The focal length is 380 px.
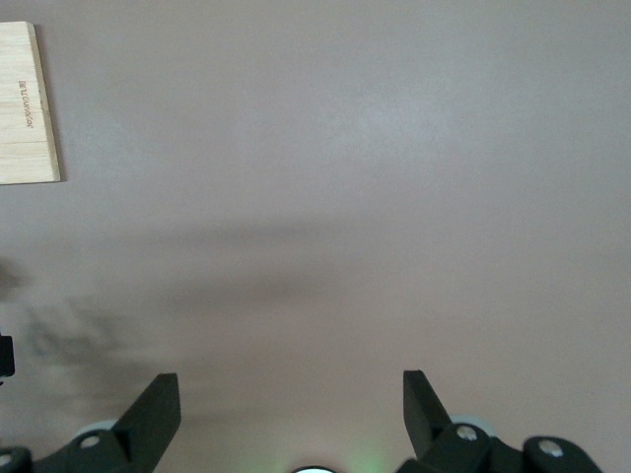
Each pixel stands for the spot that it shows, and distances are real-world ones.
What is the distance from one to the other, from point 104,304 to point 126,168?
0.242m

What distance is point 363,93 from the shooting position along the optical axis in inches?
22.91

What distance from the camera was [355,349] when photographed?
66.1 cm

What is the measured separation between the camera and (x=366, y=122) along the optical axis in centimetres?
59.0

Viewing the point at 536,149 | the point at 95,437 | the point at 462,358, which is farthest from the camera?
the point at 462,358

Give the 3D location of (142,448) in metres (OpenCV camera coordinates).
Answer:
(-0.055, 0.066, 0.119)

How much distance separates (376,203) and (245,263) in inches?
9.37

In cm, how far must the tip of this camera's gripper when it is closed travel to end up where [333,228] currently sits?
46.7

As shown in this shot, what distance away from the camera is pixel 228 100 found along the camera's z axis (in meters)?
0.591

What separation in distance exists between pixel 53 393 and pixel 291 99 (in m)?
0.681

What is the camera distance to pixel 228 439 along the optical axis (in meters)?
0.702

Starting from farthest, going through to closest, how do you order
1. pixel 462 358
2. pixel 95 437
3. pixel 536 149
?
1. pixel 462 358
2. pixel 536 149
3. pixel 95 437

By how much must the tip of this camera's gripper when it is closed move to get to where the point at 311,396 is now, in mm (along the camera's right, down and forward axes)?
(-1, 224, 517)

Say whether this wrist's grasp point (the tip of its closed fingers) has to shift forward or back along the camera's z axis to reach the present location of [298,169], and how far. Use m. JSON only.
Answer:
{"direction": "forward", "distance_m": 0.444}

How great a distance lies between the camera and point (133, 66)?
587 millimetres

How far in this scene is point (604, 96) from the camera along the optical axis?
570mm

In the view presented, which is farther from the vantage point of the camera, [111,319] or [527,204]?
[111,319]

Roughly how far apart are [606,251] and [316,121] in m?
0.513

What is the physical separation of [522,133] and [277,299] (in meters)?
0.471

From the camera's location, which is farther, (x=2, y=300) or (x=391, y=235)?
(x=2, y=300)

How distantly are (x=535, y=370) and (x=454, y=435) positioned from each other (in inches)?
26.45

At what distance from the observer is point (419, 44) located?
566 mm

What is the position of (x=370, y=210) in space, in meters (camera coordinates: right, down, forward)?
(0.084, -0.045, 0.615)

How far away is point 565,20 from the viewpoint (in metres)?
0.553

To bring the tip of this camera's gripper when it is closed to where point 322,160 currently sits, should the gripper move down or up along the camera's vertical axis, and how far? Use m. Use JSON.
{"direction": "up", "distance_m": 0.183}

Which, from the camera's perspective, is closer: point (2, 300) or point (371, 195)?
point (371, 195)

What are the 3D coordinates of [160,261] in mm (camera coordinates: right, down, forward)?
(-267, 40, 644)
